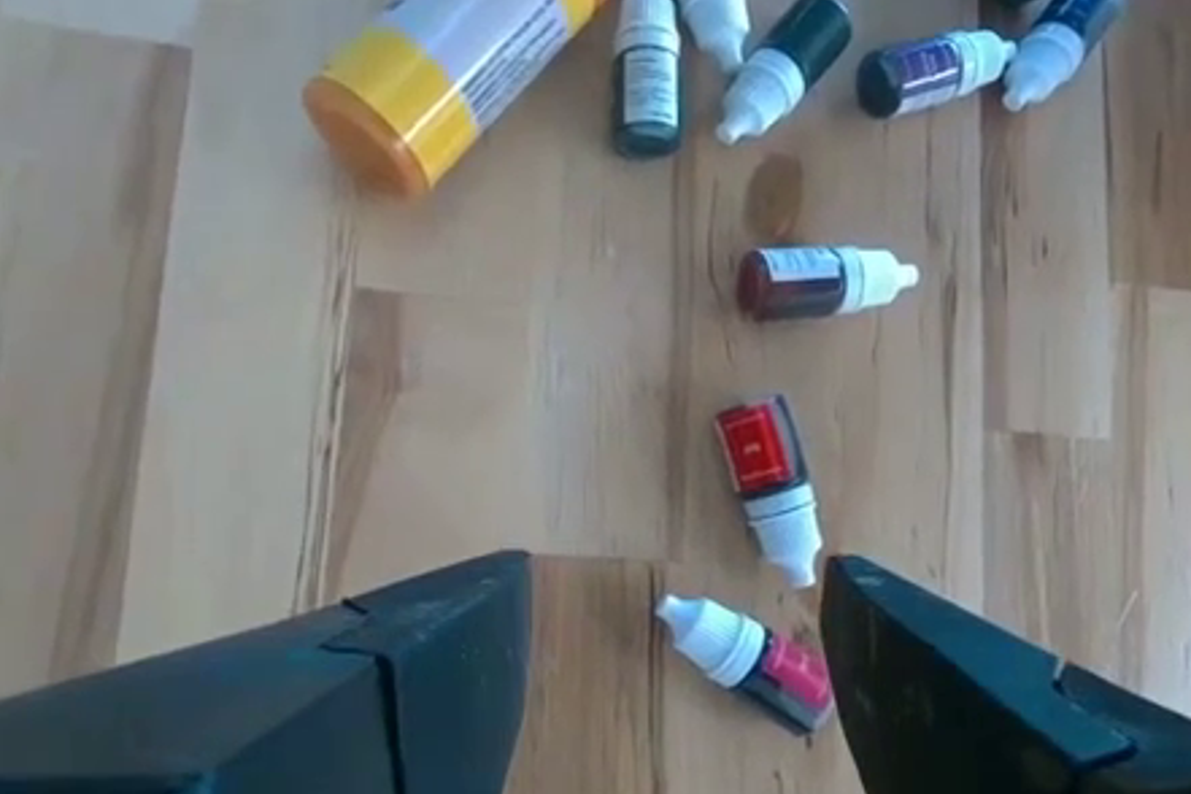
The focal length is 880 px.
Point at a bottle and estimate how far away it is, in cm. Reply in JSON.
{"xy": [808, 41], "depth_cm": 23.8}
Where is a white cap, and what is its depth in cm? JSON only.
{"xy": [717, 636], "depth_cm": 21.2}
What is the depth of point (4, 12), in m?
0.210
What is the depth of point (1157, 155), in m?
0.278
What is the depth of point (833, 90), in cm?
25.5
